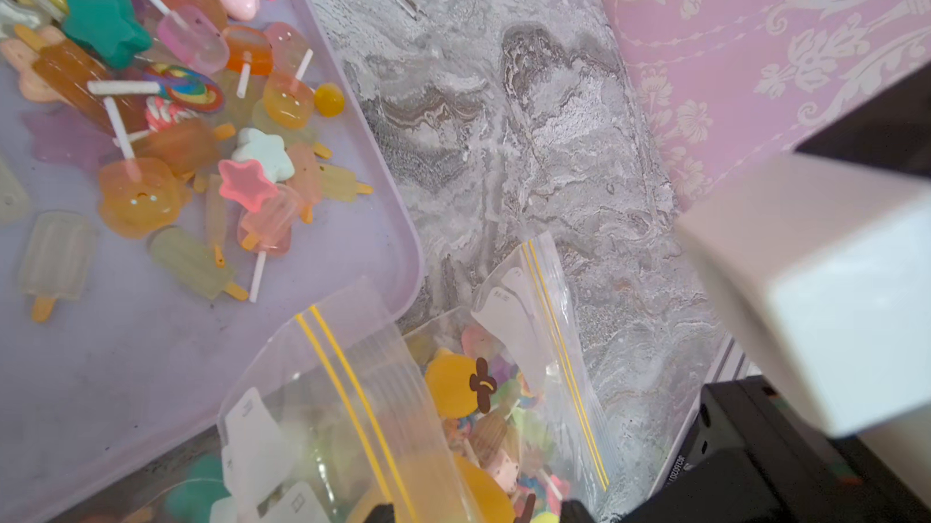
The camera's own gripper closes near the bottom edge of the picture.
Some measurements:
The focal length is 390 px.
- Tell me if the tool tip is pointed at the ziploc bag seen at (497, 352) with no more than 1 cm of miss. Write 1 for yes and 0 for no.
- 0
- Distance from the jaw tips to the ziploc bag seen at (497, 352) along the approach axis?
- 10 cm
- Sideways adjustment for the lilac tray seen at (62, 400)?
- 13 cm to the left
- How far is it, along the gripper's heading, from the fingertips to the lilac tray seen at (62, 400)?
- 3 cm
